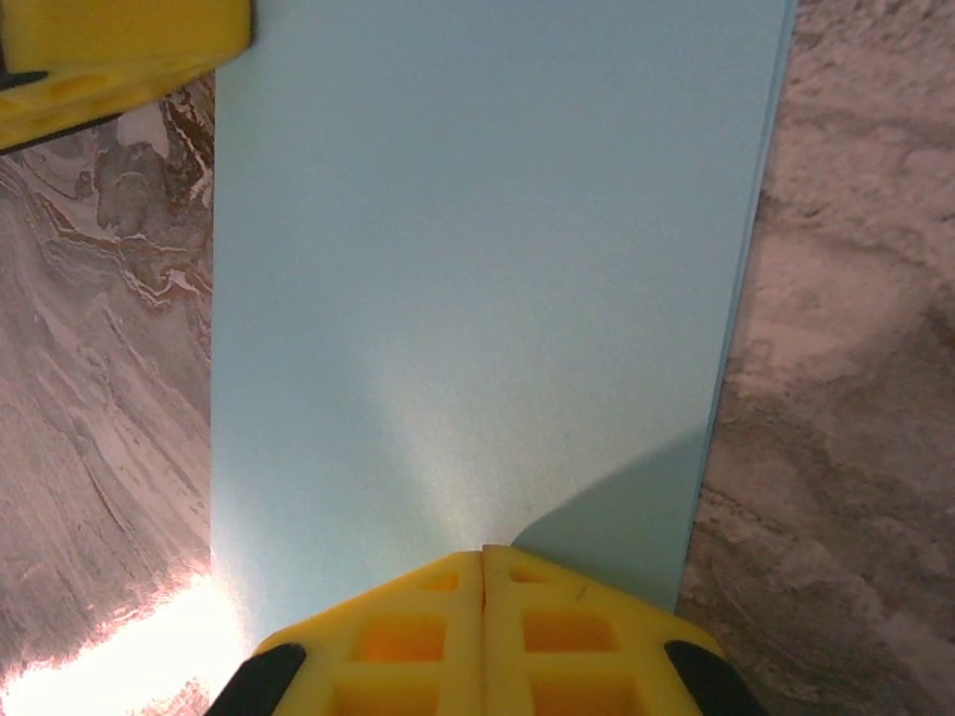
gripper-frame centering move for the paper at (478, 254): 0.1cm left; 4.9cm up.
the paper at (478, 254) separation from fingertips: 5.1cm.
